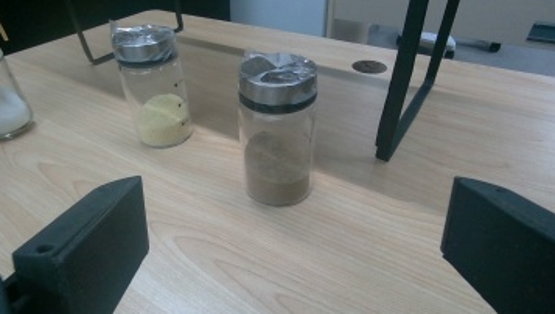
What's the as-the-crow-flies distance from point column 530, row 302 to point column 289, row 268 (cm)?
21.2
distance camera point column 235, row 101
Answer in cm.
50.7
the depth at point column 289, row 268 (cm)?
27.0
What depth does the camera see point column 137, row 142 at (cm)?
42.6
Quick check: how far is point column 118, row 38 from point column 235, row 101 (cm)?
19.7
If I drew a straight line from point column 510, row 6 to point column 358, row 215, how long would it be (cm)?
148.6
Can you tell if point column 118, row 38 is more than 43 cm away from the camera? (Y/N)
N
Checking: how far is point column 358, row 215 from my camera right now (cm)?
31.7
